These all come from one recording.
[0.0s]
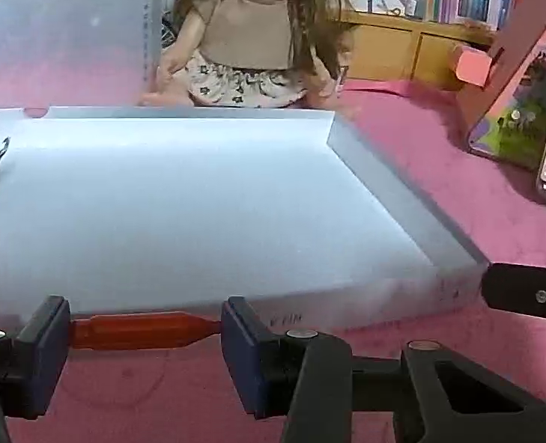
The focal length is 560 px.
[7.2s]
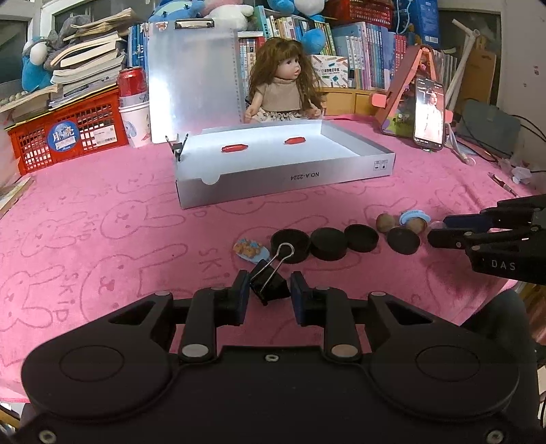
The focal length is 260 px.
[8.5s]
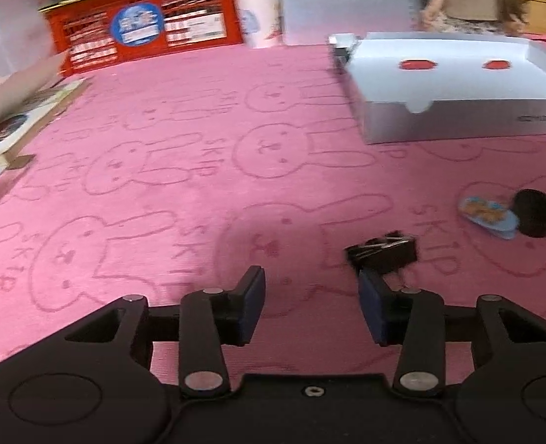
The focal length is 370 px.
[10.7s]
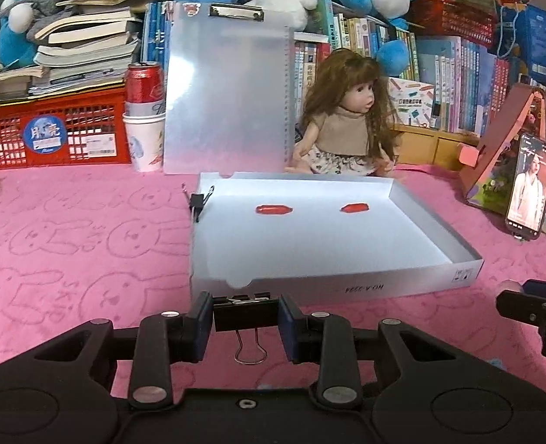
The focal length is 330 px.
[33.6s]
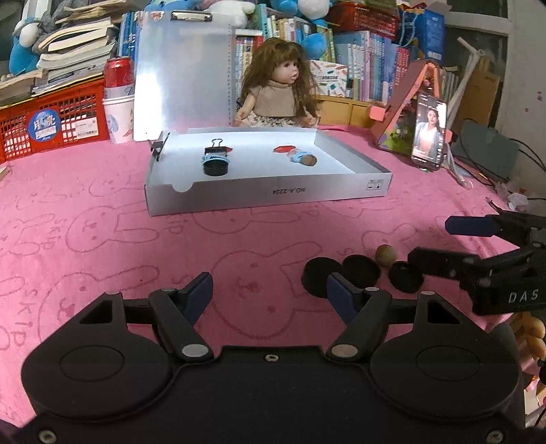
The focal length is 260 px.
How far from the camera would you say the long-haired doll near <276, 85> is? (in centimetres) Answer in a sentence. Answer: That's 51.0 cm.
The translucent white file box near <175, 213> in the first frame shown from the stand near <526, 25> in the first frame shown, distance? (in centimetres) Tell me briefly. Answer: 43.1 cm
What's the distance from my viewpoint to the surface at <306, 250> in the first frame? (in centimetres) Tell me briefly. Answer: 37.1 cm or so.
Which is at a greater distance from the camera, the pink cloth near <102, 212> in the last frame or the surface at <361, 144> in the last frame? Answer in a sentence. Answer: It's the surface at <361, 144> in the last frame.
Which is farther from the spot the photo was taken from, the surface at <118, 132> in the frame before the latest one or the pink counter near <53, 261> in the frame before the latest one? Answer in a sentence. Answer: The surface at <118, 132> in the frame before the latest one is further.
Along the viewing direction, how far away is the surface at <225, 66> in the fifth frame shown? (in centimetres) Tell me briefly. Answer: Around 50.0 cm.
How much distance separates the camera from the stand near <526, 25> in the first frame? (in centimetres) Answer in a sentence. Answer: Its depth is about 53.5 cm.
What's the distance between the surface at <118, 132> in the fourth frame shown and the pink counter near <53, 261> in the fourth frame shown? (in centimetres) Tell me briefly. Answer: Straight line: 32.5 cm.
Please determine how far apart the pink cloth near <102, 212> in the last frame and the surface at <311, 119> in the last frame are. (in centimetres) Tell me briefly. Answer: Roughly 43.6 cm.
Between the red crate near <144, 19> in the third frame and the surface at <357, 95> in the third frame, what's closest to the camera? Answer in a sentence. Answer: The surface at <357, 95> in the third frame is nearer the lens.
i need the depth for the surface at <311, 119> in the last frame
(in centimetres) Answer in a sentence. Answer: The camera is 51.2 cm from the surface at <311, 119> in the last frame.
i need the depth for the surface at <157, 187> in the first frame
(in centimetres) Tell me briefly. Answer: Roughly 39.3 cm from the viewpoint.
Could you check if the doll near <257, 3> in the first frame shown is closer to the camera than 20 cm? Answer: no
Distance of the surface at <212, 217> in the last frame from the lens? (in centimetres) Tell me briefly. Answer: Estimated at 24.8 cm.
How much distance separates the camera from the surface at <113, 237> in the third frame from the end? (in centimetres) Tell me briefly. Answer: Depth: 22.3 cm.
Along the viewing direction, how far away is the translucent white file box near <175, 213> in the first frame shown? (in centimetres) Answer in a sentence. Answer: That's 37.2 cm.
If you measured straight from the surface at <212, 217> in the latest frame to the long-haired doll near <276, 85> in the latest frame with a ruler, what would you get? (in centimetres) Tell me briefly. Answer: About 39.4 cm.
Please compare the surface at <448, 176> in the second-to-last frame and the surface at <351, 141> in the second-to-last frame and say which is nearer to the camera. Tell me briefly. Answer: The surface at <351, 141> in the second-to-last frame.
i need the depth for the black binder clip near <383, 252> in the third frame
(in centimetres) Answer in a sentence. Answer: The black binder clip near <383, 252> in the third frame sits about 17.5 cm away.
